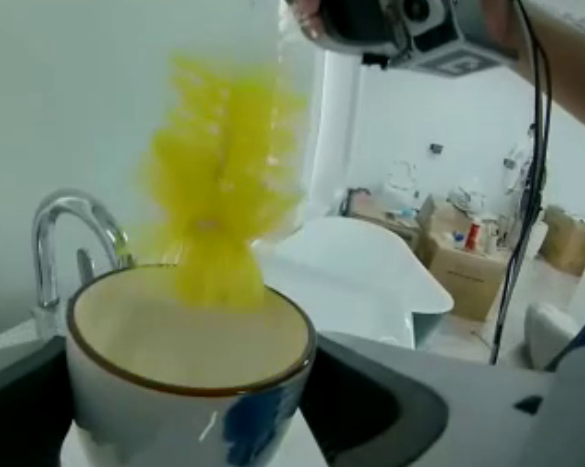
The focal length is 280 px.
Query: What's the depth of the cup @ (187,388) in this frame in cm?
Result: 6.7 centimeters
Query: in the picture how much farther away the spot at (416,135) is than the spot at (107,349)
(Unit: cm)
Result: 454.6 centimeters
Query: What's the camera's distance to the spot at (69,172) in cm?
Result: 37.8 centimeters
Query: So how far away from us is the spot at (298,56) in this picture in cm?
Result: 130.2 centimeters
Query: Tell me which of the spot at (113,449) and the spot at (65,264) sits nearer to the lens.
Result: The spot at (113,449)
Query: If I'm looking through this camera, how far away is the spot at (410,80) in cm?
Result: 424.4 centimeters
